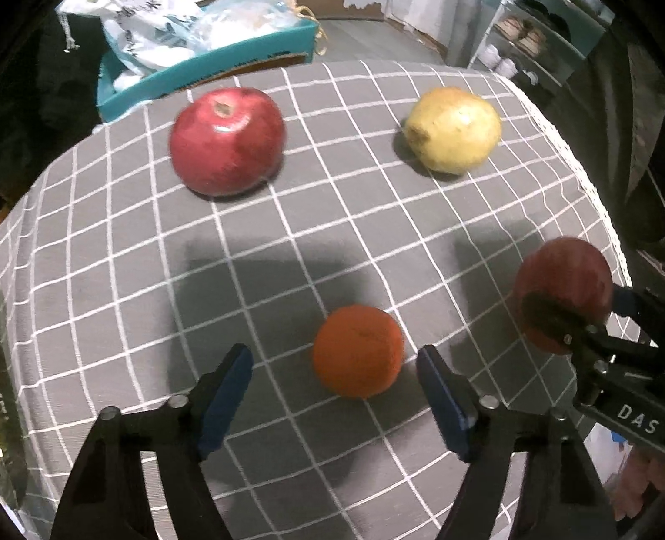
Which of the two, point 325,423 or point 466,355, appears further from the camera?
point 466,355

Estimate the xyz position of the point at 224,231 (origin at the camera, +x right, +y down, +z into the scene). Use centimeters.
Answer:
(-6.8, -2.5, 15.7)

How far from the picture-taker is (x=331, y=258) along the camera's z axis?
0.162 meters

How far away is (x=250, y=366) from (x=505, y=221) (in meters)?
0.217

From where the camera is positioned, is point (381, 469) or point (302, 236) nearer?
point (381, 469)

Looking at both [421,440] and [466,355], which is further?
[466,355]

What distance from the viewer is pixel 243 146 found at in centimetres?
12.1

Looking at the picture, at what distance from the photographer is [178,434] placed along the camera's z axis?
0.177 feet

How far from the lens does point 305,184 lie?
0.175 metres

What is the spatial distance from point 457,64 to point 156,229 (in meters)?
1.478

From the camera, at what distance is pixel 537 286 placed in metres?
0.111

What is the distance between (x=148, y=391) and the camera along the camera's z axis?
114 millimetres

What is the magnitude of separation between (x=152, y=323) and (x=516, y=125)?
0.395m

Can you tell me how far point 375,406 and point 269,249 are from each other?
4.33 inches

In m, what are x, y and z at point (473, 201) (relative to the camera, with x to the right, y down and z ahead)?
(0.116, -0.057, 0.193)

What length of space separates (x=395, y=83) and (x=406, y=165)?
0.324 feet

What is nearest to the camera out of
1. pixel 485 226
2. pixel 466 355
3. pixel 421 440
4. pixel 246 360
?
pixel 246 360

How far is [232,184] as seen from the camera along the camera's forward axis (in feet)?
0.453

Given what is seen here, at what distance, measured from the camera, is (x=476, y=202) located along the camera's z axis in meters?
0.193

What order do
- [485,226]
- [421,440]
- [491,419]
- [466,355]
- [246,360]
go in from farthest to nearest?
[485,226]
[466,355]
[421,440]
[246,360]
[491,419]

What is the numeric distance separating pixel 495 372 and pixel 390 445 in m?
0.085

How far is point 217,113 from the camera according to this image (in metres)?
0.113

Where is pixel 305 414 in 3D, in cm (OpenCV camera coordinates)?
(-1.4, 7.7, 12.7)
